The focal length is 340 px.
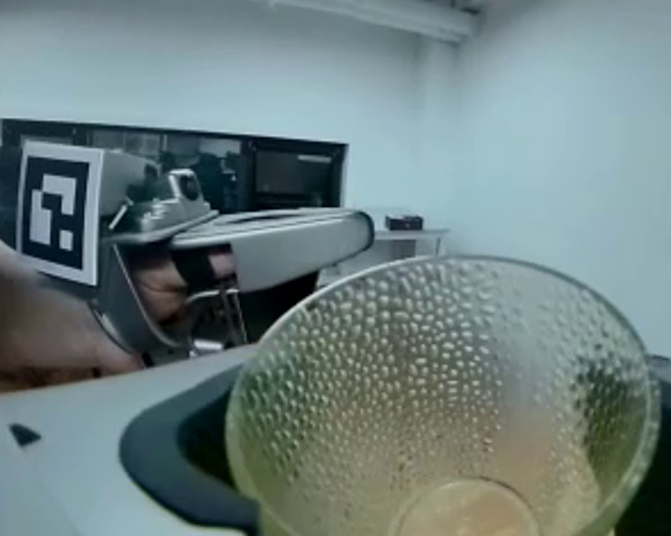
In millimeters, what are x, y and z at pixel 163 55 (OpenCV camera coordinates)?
(-1427, -1511, 2350)

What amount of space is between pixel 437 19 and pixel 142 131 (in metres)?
2.42

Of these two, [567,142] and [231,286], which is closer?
[231,286]

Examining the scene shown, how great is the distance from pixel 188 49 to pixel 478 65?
2190 millimetres

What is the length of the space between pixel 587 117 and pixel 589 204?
0.38m

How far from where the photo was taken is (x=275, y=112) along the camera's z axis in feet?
8.44

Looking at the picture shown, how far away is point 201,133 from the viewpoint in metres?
2.67

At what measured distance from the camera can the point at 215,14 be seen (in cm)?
226.7

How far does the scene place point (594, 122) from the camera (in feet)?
3.46

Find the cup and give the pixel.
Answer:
(443, 436)

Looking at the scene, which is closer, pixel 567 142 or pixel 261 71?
pixel 567 142

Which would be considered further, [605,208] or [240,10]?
[240,10]

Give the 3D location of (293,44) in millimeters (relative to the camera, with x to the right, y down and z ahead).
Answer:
(-419, -1690, 2390)

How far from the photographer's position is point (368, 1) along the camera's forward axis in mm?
1758

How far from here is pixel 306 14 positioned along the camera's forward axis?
7.579 feet

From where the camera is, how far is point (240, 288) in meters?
0.18

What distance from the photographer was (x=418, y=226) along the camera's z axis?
6.667 ft

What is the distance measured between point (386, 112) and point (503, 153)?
1.22 metres
